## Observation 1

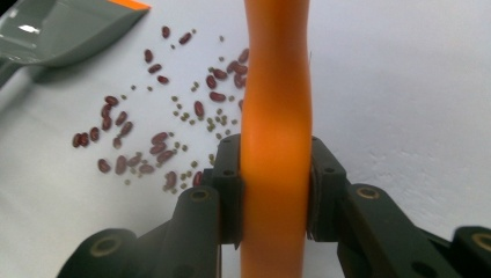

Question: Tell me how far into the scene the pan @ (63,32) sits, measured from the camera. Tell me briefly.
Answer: The pan @ (63,32) sits 33.9 cm from the camera.

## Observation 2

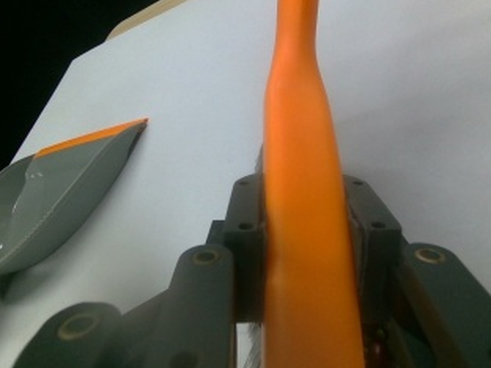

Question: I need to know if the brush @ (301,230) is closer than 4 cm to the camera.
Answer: no

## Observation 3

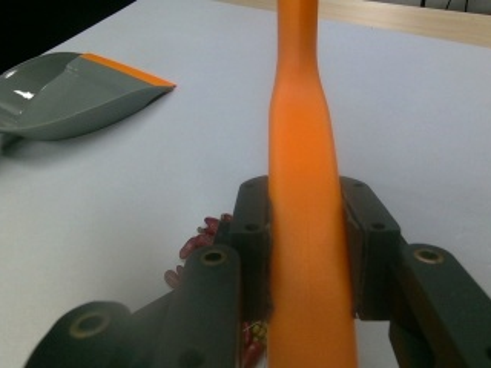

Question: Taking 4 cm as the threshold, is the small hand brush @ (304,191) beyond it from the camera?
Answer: yes

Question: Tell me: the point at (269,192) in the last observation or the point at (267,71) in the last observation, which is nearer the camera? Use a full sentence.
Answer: Of the point at (269,192) in the last observation and the point at (267,71) in the last observation, the camera is closer to the point at (269,192) in the last observation.

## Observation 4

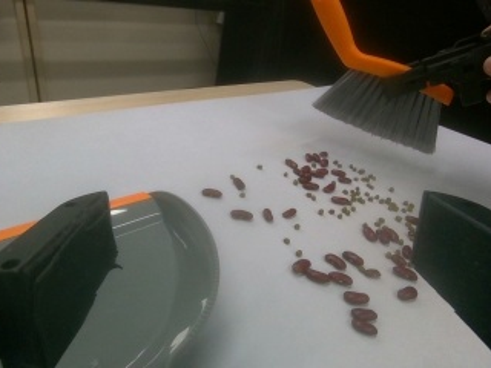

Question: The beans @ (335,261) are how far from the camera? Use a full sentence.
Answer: The range from the camera to the beans @ (335,261) is 24.2 cm.

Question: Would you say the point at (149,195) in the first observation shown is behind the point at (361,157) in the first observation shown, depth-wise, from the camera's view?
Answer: yes

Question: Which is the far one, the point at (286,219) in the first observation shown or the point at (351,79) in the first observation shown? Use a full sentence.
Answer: Depth comparison of the point at (286,219) in the first observation shown and the point at (351,79) in the first observation shown: the farther is the point at (351,79) in the first observation shown.

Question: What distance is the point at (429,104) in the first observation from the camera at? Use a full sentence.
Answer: The range from the camera to the point at (429,104) in the first observation is 19.0 cm.

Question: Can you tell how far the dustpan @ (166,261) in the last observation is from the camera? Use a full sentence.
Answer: Along the camera's viewing axis, the dustpan @ (166,261) in the last observation is 21.5 cm out.

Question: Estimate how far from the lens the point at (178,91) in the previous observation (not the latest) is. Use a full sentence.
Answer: The camera sees the point at (178,91) in the previous observation (not the latest) at a depth of 34.2 cm.

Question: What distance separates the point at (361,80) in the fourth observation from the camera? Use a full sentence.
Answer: Seen from the camera, the point at (361,80) in the fourth observation lies at a depth of 37.5 cm.

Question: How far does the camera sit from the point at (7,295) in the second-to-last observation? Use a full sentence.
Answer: The camera sees the point at (7,295) in the second-to-last observation at a depth of 22.6 cm.

